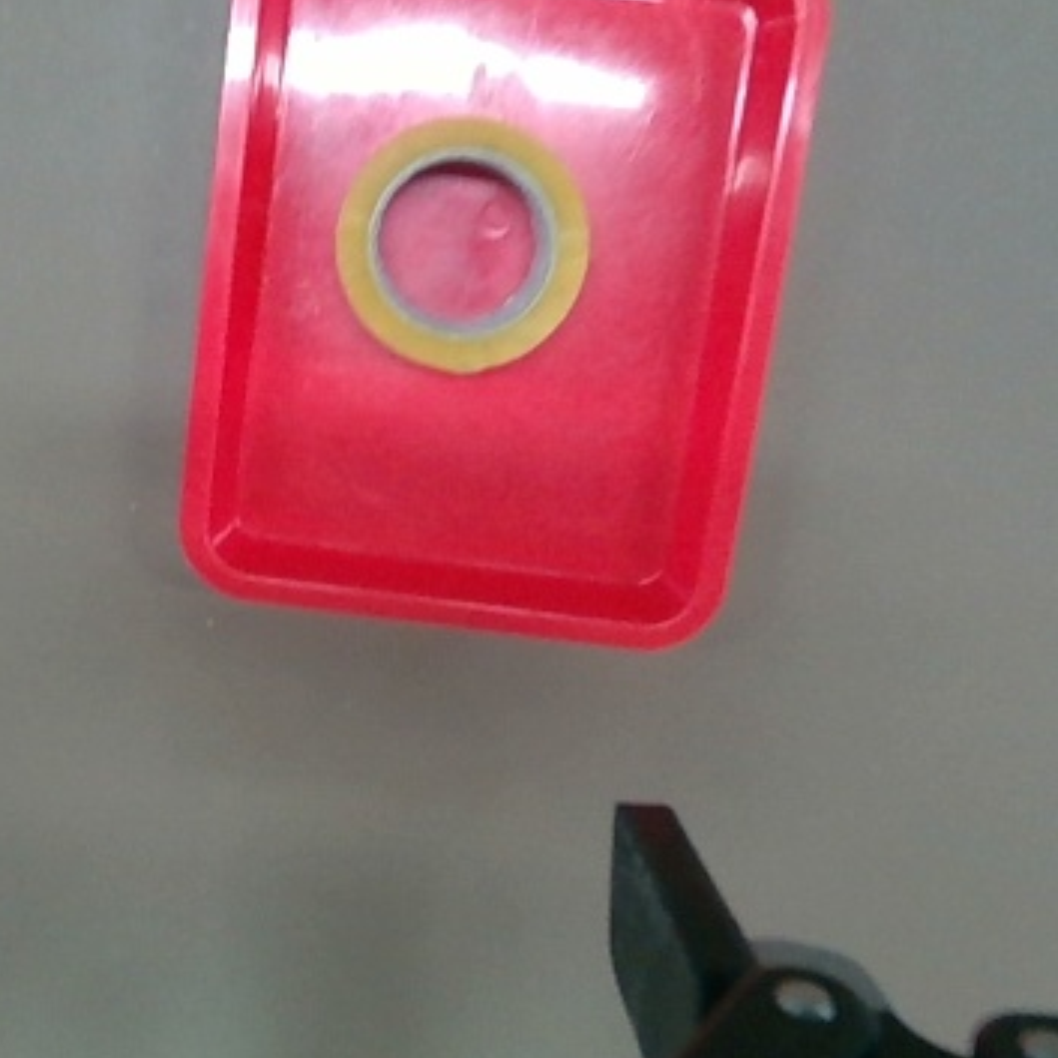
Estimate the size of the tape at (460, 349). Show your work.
Real size ≈ 11.4 cm
Edge pixels: (373, 334), (553, 154)
Apparent size = sqrt((553 - 373)^2 + (334 - 154)^2) = 255 px
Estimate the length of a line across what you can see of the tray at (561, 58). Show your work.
Real size ≈ 26.5 cm
Edge pixels: (210, 228), (778, 300)
Apparent size = sqrt((778 - 210)^2 + (300 - 228)^2) = 573 px
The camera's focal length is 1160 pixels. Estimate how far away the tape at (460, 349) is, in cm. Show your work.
Distance = focal length * real size / apparent size = 1160 * 11.4 / 255 = 51.9 cm
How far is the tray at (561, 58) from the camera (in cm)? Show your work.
Distance = focal length * real size / apparent size = 1160 * 26.5 / 573 = 53.6 cm
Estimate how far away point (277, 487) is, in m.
0.584
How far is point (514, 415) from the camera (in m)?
0.574
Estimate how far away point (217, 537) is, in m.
0.564
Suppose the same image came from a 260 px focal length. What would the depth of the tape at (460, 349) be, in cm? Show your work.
Distance = focal length * real size / apparent size = 260 * 11.4 / 255 = 11.6 cm
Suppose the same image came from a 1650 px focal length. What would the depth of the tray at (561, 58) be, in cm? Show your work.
Distance = focal length * real size / apparent size = 1650 * 26.5 / 573 = 76.3 cm
